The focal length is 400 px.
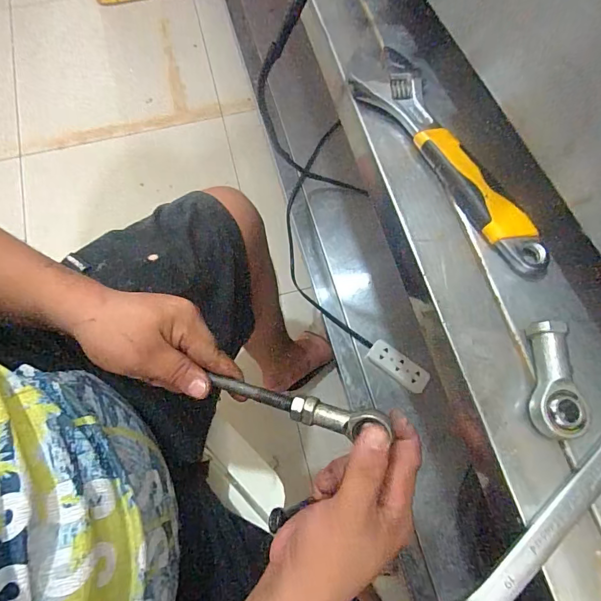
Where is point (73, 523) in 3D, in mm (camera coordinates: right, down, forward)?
(-149, 147, 266)

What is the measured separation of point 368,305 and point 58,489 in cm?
58.7

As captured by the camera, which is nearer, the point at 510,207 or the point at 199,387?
the point at 510,207

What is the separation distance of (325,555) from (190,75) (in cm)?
150.8

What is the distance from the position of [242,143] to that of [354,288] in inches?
26.53

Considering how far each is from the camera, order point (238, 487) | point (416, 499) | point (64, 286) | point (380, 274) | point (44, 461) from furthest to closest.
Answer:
point (380, 274) > point (416, 499) > point (238, 487) > point (64, 286) > point (44, 461)

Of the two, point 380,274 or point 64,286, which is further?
point 380,274

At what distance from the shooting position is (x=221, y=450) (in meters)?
0.56

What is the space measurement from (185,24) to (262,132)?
51.8 centimetres

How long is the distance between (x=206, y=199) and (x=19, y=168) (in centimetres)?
95.6

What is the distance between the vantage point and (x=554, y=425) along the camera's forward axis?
8.72 inches

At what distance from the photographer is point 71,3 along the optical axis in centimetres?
146.2

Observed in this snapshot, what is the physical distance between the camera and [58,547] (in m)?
0.26

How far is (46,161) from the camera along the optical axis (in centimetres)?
119.4

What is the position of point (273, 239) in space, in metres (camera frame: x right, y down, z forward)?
(-0.079, -0.178, 1.170)

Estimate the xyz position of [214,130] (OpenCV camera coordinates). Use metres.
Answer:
(-0.263, -0.522, 1.237)

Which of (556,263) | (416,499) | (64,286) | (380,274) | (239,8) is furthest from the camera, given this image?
(239,8)

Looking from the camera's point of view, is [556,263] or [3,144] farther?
[3,144]

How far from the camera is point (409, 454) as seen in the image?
0.980 feet

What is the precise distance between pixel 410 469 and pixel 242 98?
1288 millimetres

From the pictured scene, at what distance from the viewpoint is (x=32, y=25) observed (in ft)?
4.77

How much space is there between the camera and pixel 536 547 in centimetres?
20.8

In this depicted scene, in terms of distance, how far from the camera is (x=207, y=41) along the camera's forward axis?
132.6 centimetres
